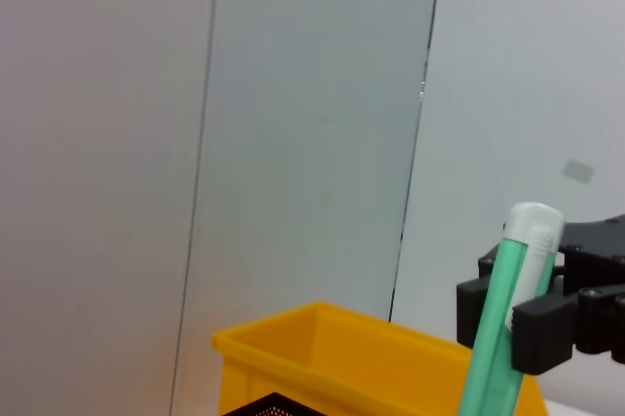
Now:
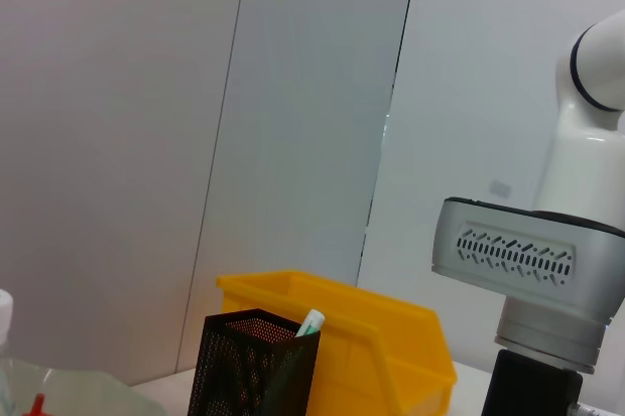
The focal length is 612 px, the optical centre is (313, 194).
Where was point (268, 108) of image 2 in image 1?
[274, 85]
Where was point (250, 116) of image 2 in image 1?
[249, 97]
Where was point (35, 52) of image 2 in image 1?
out of view
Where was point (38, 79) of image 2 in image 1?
out of view
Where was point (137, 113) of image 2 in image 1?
[73, 103]
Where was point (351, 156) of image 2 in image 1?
[382, 141]
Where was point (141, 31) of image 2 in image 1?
out of view
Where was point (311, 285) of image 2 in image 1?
[346, 326]
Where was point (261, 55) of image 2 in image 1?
[260, 11]
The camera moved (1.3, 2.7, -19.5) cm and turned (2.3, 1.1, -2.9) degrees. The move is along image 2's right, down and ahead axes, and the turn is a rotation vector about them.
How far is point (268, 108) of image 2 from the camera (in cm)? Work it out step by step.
In image 1: (274, 85)
Lens distortion: small
Without the rotation = (274, 85) rotated by (-2.3, -1.1, 2.9) degrees = (267, 108)
Disparity in x = 267 − 268 = -1 px, too small to triangulate
Estimated depth ≈ 72.9 cm
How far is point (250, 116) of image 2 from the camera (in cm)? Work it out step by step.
In image 1: (249, 97)
Lens distortion: small
Without the rotation = (249, 97) rotated by (-2.3, -1.1, 2.9) degrees = (242, 118)
Disparity in x = 242 − 250 = -8 px, too small to triangulate
Estimated depth ≈ 70.2 cm
